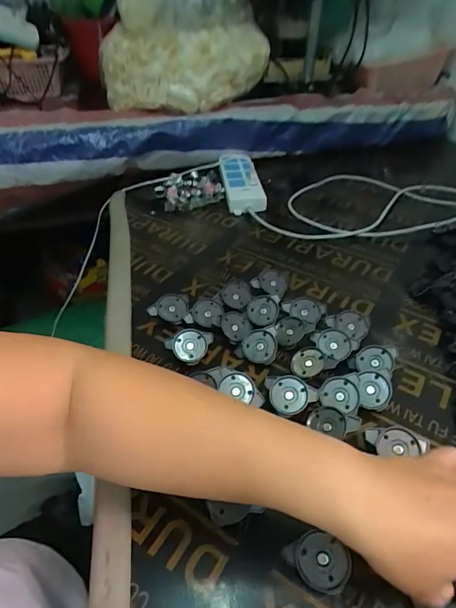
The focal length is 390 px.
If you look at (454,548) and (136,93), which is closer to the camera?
(454,548)

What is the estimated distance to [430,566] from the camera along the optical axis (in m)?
0.241

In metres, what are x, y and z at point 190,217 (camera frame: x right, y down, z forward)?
(-0.076, -0.176, 0.793)

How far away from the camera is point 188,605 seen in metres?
0.311

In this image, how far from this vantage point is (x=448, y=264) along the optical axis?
2.107ft

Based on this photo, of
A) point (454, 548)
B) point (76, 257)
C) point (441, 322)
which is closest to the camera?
point (454, 548)

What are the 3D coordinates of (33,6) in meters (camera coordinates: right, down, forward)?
(-0.508, -0.777, 1.016)

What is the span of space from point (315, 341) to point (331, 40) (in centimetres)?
95.9

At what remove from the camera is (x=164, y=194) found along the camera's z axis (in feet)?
2.720

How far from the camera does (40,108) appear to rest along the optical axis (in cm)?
100.3

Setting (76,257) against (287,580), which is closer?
(287,580)

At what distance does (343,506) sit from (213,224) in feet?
1.985

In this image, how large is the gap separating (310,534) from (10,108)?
1.130 m

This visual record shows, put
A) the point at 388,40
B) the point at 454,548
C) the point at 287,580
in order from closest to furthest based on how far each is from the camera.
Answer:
the point at 454,548
the point at 287,580
the point at 388,40

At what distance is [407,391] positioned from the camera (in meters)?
0.466

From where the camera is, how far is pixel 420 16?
96.4cm

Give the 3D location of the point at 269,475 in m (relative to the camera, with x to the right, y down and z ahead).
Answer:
(0.027, 0.113, 0.256)

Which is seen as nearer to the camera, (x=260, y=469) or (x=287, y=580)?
(x=260, y=469)

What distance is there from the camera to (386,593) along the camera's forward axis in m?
0.314

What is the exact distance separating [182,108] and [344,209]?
41.5cm

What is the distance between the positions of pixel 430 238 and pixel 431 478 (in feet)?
1.811

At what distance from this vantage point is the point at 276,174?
0.999m

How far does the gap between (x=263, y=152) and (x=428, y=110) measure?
0.415m
